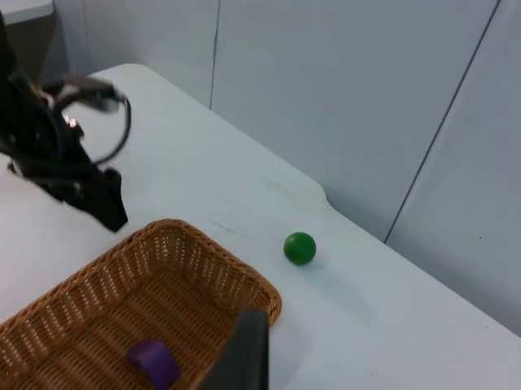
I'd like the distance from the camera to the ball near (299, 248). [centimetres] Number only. 66.8
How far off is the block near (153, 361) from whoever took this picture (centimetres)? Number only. 51.4
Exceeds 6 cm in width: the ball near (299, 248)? nope
